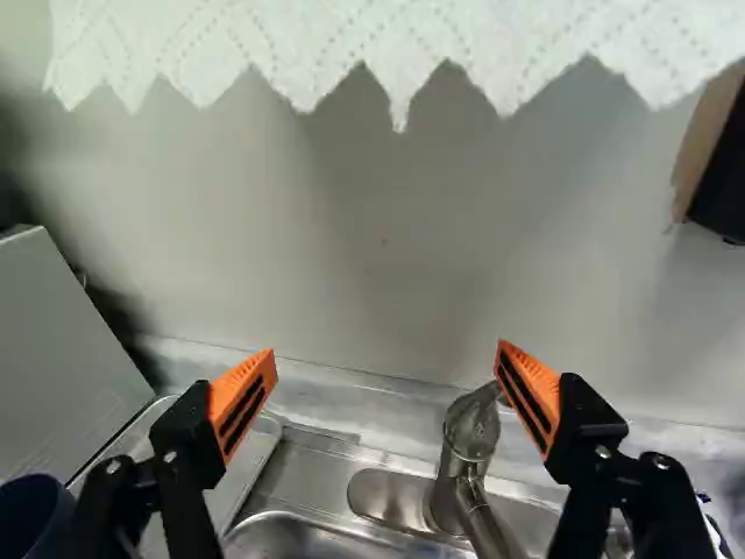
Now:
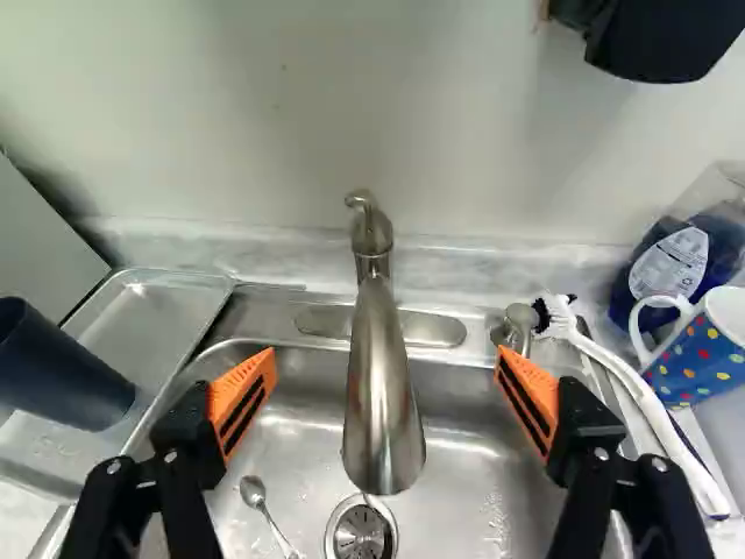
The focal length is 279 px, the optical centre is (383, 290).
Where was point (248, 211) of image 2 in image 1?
[312, 351]
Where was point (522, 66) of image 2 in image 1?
[651, 258]
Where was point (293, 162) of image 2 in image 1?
[373, 315]
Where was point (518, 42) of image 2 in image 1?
[649, 238]
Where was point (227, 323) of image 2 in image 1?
[267, 483]
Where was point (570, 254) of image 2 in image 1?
[699, 441]
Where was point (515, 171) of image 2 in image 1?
[631, 349]
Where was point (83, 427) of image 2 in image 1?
out of view
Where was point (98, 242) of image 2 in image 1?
[148, 363]
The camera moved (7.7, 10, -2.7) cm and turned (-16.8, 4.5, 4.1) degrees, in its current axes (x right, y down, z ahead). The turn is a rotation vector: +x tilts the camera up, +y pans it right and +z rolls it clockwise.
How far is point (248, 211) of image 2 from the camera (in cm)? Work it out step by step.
In image 1: (312, 351)
Lens distortion: small
Corrected for the turn = (312, 351) rotated by (16.8, -4.5, -4.1) degrees = (292, 274)
Disparity in y = 274 - 211 = 63 px
Pixels from centre = 274 - 290 = -16 px
Depth = (focal length × move down - pixels from centre × move ahead) / disparity = (279 × 10 - (-16) × (-2.7)) / 63 = (2790 - 43.2) / 63 = 2746.8 / 63 = 43.6 cm
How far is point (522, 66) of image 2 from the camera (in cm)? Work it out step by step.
In image 1: (651, 258)
Lens distortion: small
Corrected for the turn = (651, 258) rotated by (16.8, -4.5, -4.1) degrees = (627, 156)
Disparity in x = 627 - 522 = 105 px
Pixels from centre = 627 - 383 = 244 px
Depth = (focal length × move right - pixels from centre × move ahead) / disparity = (279 × 7.7 - 244 × (-2.7)) / 105 = (2148.3 - (-658.8)) / 105 = 2807.1 / 105 = 26.7 cm
